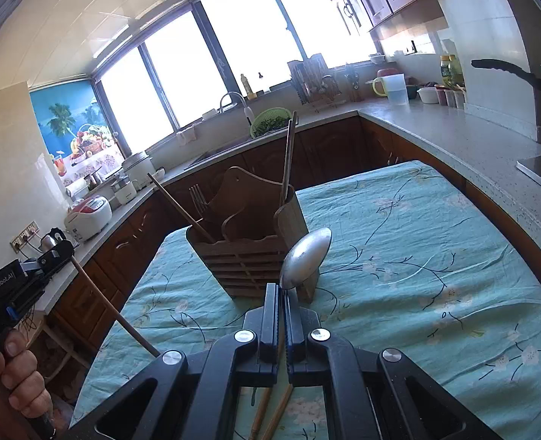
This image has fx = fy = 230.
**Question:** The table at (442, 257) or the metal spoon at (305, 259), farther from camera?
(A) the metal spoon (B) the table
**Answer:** (B) the table

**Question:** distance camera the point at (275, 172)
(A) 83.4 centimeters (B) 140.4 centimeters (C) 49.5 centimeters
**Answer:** (B) 140.4 centimeters

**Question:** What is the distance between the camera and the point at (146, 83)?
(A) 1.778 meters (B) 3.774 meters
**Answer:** (A) 1.778 meters

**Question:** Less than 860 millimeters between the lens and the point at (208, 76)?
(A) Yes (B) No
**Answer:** (B) No

